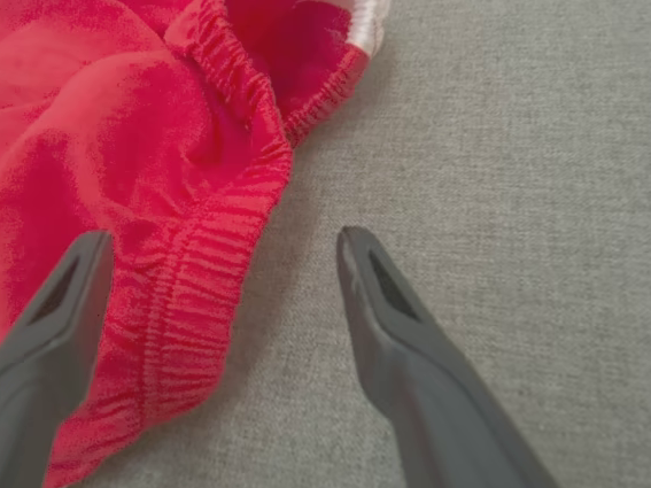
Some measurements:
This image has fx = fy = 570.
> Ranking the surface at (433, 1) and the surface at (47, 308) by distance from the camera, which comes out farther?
surface at (433, 1)
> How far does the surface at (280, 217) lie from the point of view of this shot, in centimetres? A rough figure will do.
17
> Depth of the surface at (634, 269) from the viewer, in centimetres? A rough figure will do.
13
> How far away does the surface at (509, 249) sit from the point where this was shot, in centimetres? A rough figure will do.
14
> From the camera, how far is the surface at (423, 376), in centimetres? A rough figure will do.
8
